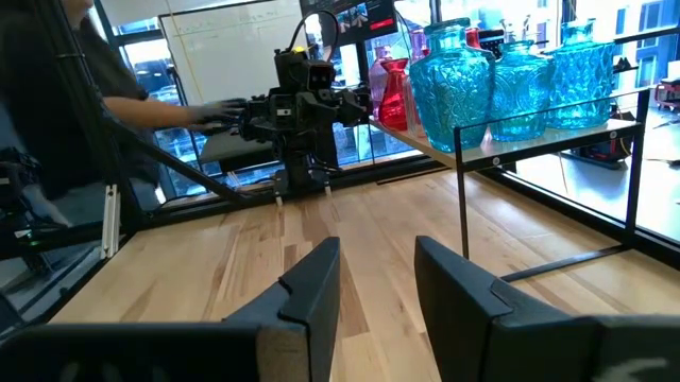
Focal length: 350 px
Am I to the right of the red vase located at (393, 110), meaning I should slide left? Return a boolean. False
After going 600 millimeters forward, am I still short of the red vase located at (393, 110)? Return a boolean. False
